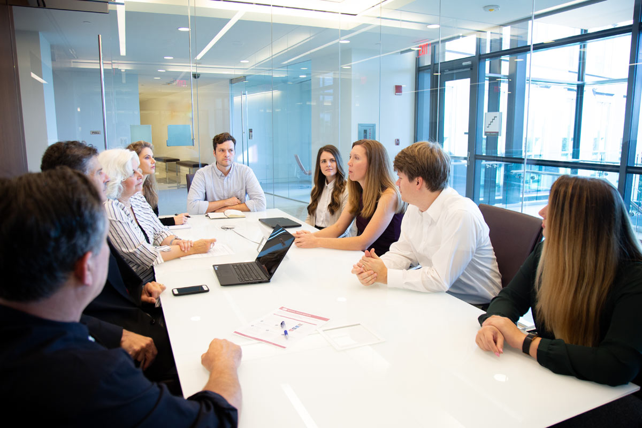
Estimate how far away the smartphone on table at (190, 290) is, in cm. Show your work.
Edge pixels: (172, 292), (208, 288)
Real size ≈ 16.3 cm
Size in the image = √((208 − 172)² + (292 − 288)²) = 36 px
Focal length ≈ 440 px
Distance from the camera = focal length × real size / size in the image = 440 × 16.3 / 36 = 199.2 cm
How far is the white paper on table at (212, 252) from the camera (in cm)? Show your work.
Edge pixels: (180, 258), (232, 252)
Real size ≈ 31.9 cm
Size in the image = √((232 − 180)² + (258 − 252)²) = 52 px
Distance from the camera = focal length × real size / size in the image = 440 × 31.9 / 52 = 269.9 cm
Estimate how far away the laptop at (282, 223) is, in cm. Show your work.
Edge pixels: (262, 223), (299, 223)
Real size ≈ 30.0 cm
Size in the image = 299 − 262 = 37 px
Distance from the camera = focal length × real size / size in the image = 440 × 30.0 / 37 = 356.8 cm
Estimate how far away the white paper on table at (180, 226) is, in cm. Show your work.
Edge pixels: (167, 228), (190, 225)
Real size ≈ 18.3 cm
Size in the image = √((190 − 167)² + (228 − 225)²) = 23 px
Distance from the camera = focal length × real size / size in the image = 440 × 18.3 / 23 = 350.1 cm
